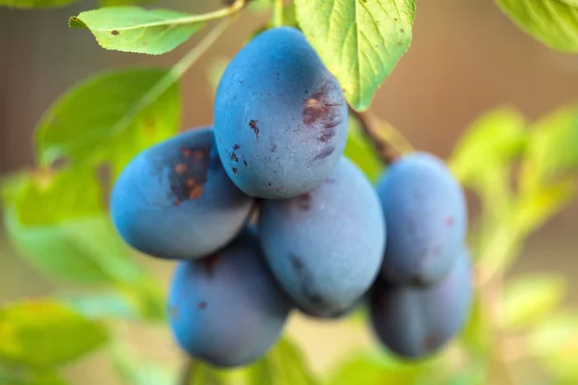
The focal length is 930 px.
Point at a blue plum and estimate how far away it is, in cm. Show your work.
Location: (278, 117)
Endpoints: (278, 29), (280, 196)
Size in pixels = sqrt((280 - 278)**2 + (196 - 29)**2) = 167 px
Physical size ~ 4.3 cm
Depth = focal length * physical size / size in pixels = 930 * 4.3 / 167 = 23.9 cm
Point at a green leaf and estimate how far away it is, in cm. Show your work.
Location: (109, 118)
Endpoints: (38, 145), (178, 91)
Size in pixels = sqrt((178 - 38)**2 + (145 - 91)**2) = 150 px
Physical size ~ 5.2 cm
Depth = focal length * physical size / size in pixels = 930 * 5.2 / 150 = 32.2 cm
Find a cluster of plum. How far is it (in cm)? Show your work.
Location: (293, 218)
Endpoints: (140, 154), (469, 295)
Size in pixels = sqrt((469 - 140)**2 + (295 - 154)**2) = 358 px
Physical size ~ 10.3 cm
Depth = focal length * physical size / size in pixels = 930 * 10.3 / 358 = 26.8 cm
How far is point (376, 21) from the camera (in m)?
0.219
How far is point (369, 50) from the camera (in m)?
0.220
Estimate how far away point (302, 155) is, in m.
0.235
